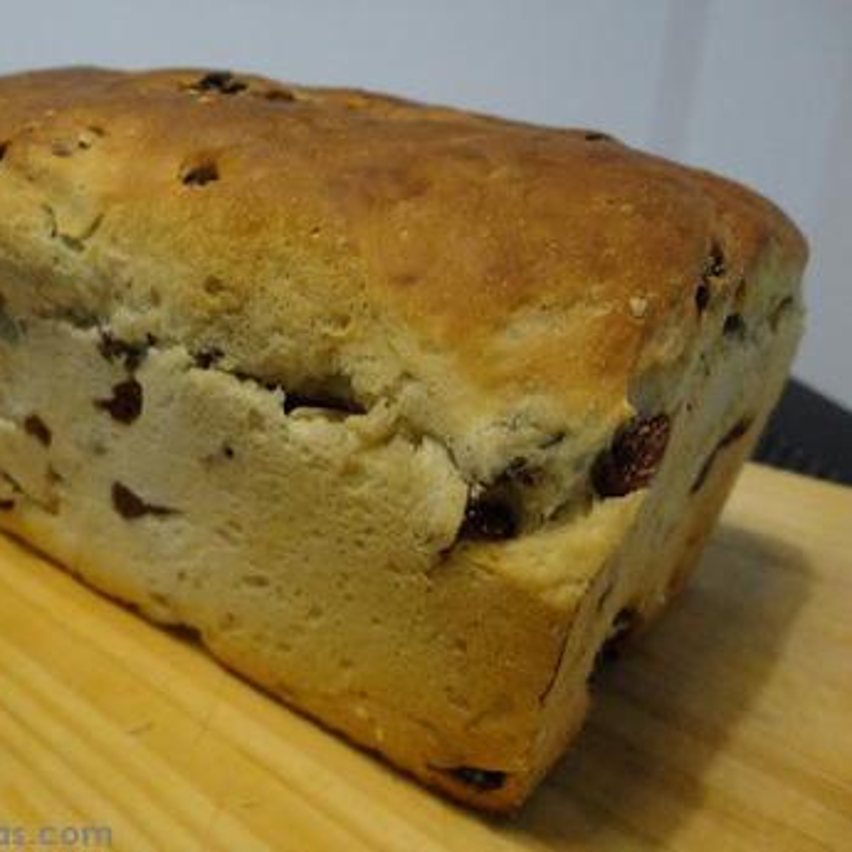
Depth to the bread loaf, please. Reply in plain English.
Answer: The depth of the bread loaf is 28.4 centimetres.
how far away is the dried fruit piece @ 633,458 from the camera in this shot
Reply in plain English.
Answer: Looking through the camera, the dried fruit piece @ 633,458 is about 25.9 centimetres away.
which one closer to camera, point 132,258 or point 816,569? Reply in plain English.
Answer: Looking at point 132,258 and point 816,569, what sits nearer the lens is point 132,258.
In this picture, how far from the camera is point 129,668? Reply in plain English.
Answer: Measured from the camera, point 129,668 is 32.2 centimetres away.
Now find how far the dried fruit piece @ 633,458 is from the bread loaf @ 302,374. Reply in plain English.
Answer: A string stretched from the bread loaf @ 302,374 to the dried fruit piece @ 633,458 would measure 6.1 centimetres.
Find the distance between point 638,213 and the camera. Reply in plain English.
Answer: The distance between the lens and point 638,213 is 27.3 centimetres.
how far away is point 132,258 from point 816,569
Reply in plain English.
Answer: The 3D distance between point 816,569 and point 132,258 comes to 18.0 centimetres.
